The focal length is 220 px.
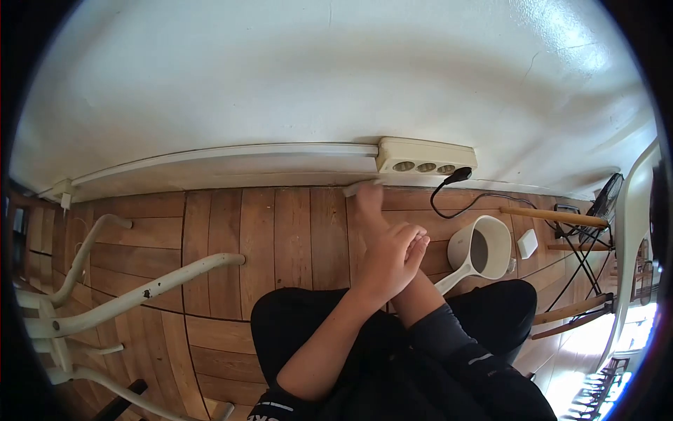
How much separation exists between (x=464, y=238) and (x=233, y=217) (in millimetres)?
539

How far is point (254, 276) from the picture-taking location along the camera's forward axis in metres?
0.440

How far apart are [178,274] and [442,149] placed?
474mm

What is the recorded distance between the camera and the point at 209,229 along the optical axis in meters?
0.447

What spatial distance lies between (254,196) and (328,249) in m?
0.212

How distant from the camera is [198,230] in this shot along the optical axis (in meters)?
0.442

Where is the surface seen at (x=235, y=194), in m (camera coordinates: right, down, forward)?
(-0.240, -0.049, 0.473)

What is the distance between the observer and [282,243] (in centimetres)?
46.8

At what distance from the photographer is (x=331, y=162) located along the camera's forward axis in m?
0.403

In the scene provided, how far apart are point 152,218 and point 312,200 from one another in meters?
0.451

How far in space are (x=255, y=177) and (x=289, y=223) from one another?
0.128 m

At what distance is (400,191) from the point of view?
1.712 feet

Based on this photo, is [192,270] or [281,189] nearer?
[192,270]

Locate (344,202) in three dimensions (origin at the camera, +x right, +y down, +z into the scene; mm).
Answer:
(18, -29, 505)

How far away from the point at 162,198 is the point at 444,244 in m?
0.765

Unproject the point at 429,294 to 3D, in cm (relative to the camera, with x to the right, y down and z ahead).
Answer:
(14.0, 12.0, 29.0)

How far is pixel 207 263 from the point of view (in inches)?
11.69

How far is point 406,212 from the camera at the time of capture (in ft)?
1.710

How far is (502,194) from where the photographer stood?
0.565m
